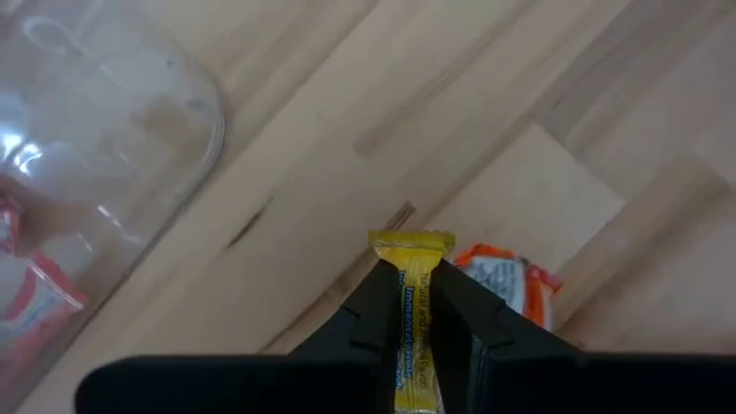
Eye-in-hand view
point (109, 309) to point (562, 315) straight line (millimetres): 170
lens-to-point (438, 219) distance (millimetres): 132
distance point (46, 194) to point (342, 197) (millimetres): 123
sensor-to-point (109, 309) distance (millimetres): 146
